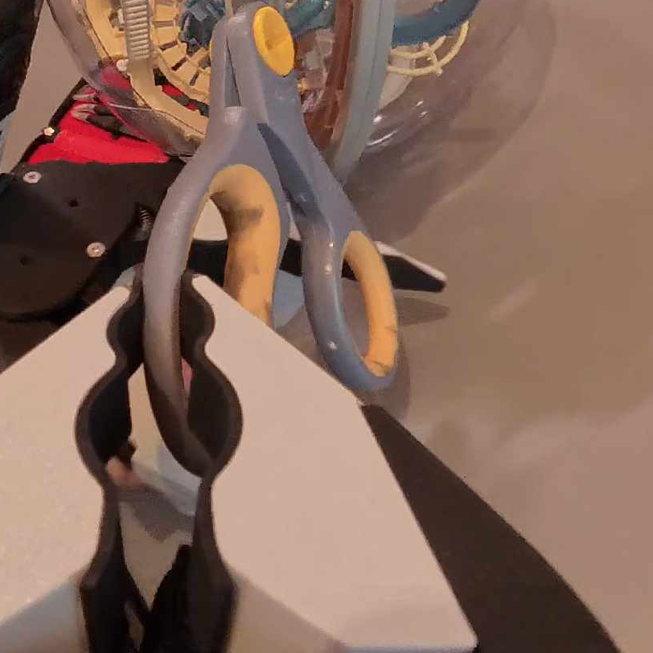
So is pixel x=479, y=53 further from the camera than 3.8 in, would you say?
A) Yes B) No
A)

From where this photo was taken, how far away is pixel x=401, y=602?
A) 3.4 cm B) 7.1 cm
B)

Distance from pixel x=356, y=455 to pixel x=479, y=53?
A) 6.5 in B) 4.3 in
A)

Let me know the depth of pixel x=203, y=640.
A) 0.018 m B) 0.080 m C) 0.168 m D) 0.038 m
B)

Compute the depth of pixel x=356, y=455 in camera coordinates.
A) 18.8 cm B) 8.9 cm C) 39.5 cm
B)

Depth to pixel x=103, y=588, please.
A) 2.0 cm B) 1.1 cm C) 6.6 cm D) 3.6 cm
C)

